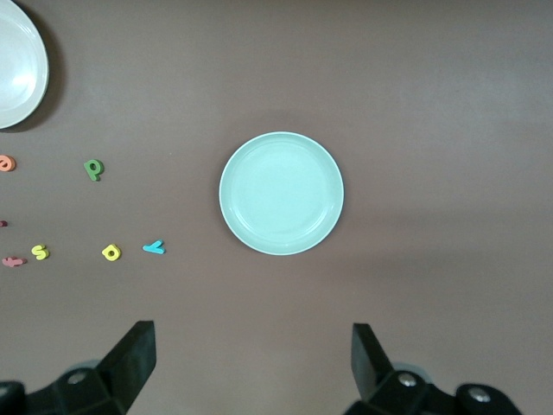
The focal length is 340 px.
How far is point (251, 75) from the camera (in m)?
0.52
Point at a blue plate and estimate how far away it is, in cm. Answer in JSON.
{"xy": [281, 189], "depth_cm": 55.4}
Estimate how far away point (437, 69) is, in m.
0.53
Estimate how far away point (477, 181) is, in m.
0.56
